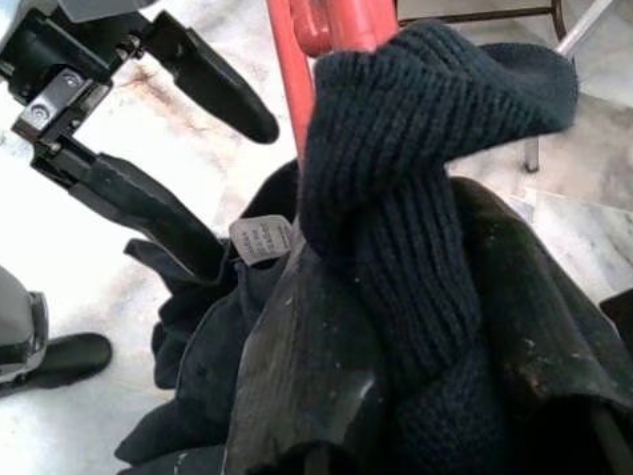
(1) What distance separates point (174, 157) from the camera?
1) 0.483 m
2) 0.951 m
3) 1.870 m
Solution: 2)
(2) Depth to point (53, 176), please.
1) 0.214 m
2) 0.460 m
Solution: 1)
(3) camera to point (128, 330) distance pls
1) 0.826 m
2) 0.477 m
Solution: 1)
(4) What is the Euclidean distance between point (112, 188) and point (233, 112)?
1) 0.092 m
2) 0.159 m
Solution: 1)
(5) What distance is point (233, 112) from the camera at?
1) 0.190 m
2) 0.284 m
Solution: 2)
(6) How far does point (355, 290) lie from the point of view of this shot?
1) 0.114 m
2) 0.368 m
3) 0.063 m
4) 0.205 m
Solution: 3)
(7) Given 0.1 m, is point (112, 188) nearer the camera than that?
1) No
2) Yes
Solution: 1)
